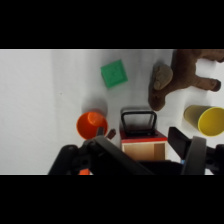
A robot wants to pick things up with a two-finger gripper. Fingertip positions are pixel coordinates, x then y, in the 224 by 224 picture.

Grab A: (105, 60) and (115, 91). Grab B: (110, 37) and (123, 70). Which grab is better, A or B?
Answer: A

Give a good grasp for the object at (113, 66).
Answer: [[100, 80], [127, 69]]

